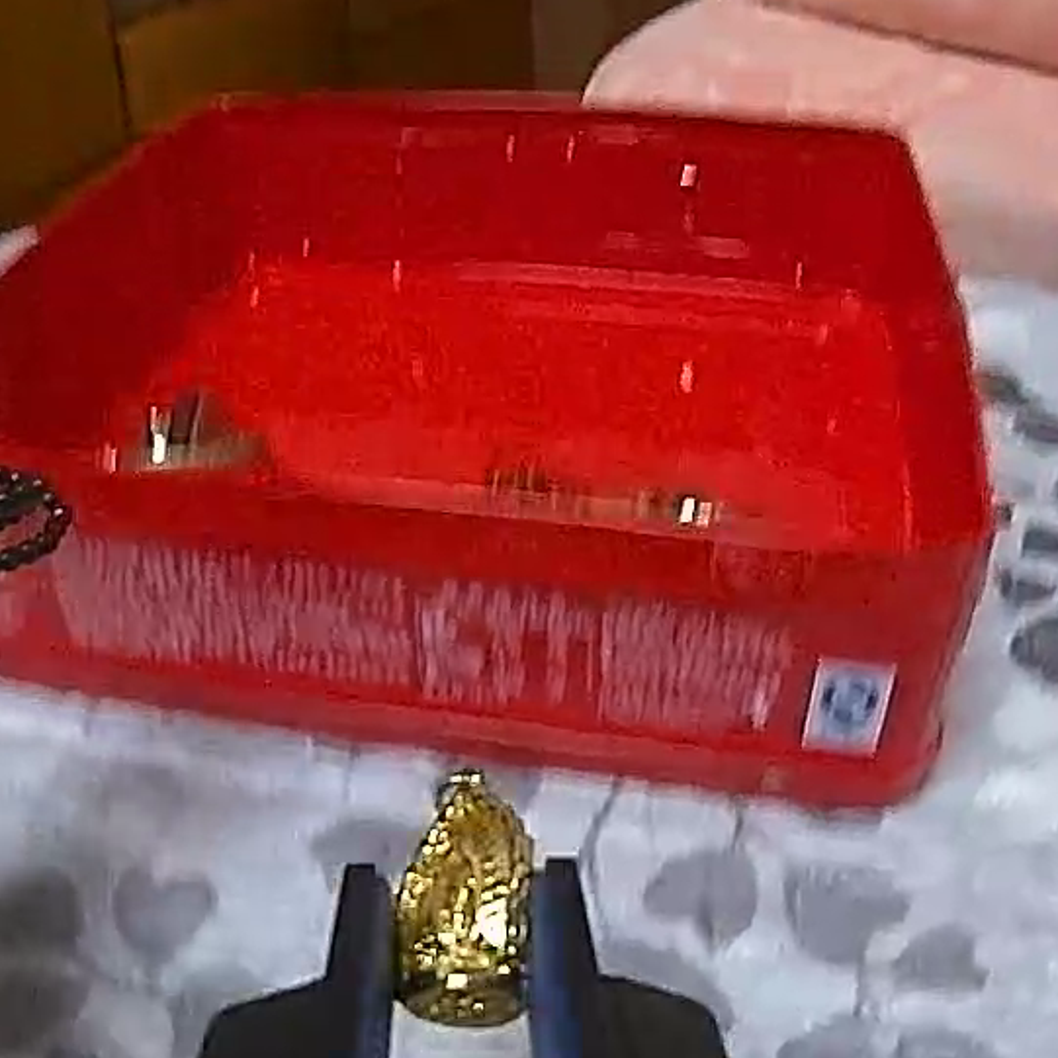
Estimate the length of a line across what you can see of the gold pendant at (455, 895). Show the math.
Actual size ≈ 1.3 cm
Opposite edges: (398, 892), (527, 901)
Apparent size = √((527 − 398)² + (901 − 892)²) = 129 px
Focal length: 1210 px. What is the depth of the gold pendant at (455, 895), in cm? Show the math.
Depth = focal length × actual size / apparent size = 1210 × 1.3 / 129 = 12.2 cm
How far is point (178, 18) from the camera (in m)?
1.793
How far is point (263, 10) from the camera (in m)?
1.927
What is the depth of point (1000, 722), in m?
0.252
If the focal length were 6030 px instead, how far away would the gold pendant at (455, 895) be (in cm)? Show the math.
Depth = focal length × actual size / apparent size = 6030 × 1.3 / 129 = 60.8 cm
